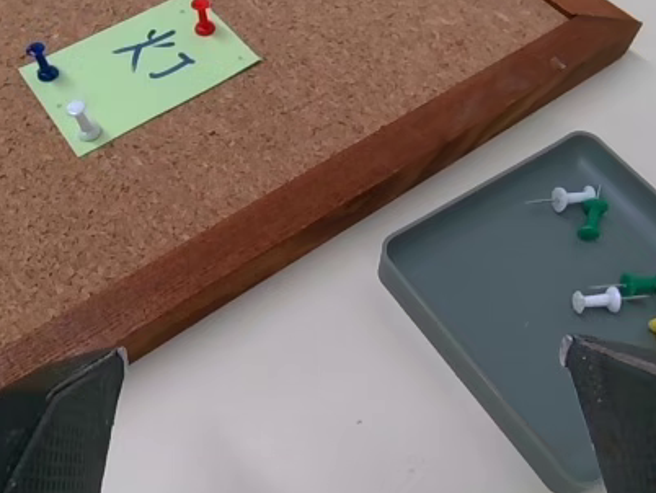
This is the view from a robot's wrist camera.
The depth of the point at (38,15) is 24.6 centimetres.
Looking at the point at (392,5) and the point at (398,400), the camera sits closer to the point at (398,400).
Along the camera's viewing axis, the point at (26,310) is 18.0 centimetres out.
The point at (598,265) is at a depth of 21.5 centimetres.
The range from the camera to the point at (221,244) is 19.3 centimetres.
